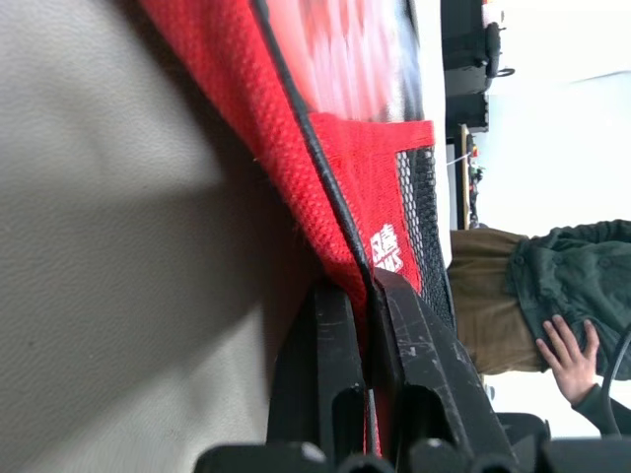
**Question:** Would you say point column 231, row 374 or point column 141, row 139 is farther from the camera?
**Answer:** point column 231, row 374

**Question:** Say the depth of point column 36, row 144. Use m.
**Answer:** 0.062

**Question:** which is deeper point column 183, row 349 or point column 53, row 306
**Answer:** point column 183, row 349

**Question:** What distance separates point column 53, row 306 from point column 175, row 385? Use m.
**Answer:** 0.035

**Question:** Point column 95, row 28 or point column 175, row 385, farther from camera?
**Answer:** point column 175, row 385

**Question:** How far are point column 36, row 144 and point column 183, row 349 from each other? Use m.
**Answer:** 0.052

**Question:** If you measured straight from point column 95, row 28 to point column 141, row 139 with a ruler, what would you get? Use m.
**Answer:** 0.020

